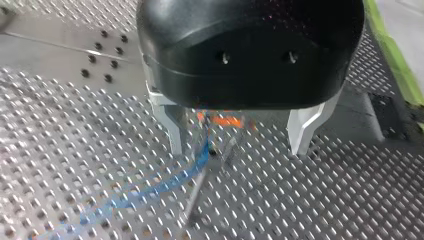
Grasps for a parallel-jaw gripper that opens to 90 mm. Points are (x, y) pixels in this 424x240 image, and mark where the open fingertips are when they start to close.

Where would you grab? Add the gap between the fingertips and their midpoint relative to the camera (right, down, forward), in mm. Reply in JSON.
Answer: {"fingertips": [[177, 200], [207, 200]], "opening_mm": 31, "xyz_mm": [-22, 74, 305]}

